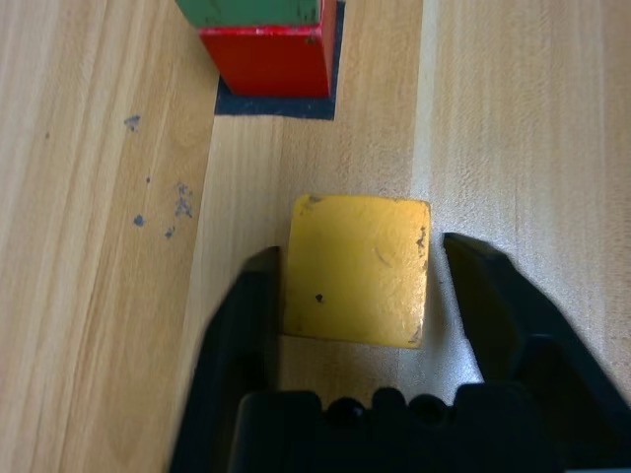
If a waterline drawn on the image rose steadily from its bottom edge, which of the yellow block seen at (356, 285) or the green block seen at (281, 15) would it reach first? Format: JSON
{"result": "the yellow block"}
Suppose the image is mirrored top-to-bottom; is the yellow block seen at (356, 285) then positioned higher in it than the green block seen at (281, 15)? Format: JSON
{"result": "yes"}
